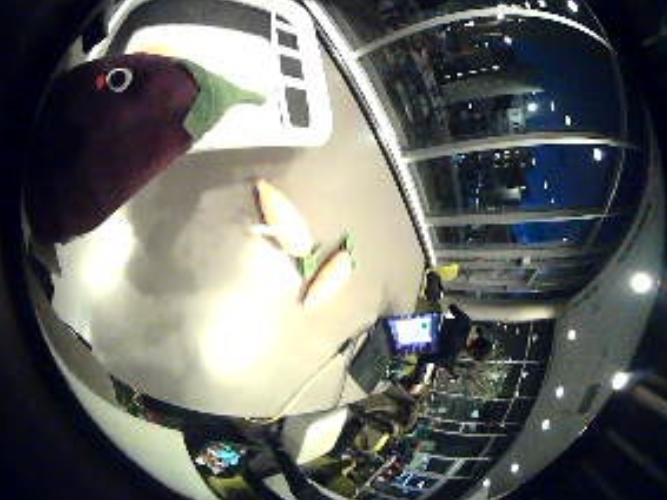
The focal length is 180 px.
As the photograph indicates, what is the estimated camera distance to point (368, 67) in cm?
123.1

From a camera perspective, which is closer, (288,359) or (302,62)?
(302,62)

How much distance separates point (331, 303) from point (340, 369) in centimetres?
26.5

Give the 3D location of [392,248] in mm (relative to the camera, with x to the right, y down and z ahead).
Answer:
(258, 0, 758)

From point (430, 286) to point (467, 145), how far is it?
1.746 metres

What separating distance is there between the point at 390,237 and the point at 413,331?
0.426m

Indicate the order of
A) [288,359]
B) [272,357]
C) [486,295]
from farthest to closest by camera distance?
[486,295], [288,359], [272,357]

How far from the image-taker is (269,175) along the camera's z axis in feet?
1.024

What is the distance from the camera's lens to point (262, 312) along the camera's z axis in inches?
13.13

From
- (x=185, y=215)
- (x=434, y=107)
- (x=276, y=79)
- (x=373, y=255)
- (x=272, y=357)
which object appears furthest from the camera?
(x=434, y=107)

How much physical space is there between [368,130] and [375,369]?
0.988 metres

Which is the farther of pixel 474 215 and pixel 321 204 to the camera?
pixel 474 215

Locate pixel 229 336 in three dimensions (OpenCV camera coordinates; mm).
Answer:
(-184, 161, 284)

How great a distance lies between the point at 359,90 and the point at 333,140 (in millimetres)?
1245

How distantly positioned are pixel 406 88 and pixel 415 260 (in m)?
2.129

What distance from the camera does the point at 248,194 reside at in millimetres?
288

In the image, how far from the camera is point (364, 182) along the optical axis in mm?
552

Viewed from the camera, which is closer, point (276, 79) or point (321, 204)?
point (276, 79)

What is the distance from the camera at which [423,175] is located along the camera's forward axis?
250.1cm

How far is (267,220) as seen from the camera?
0.288m

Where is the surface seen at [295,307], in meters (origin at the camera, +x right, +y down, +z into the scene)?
(-0.084, 0.131, 0.395)

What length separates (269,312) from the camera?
34.5 cm

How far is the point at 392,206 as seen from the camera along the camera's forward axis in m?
0.729
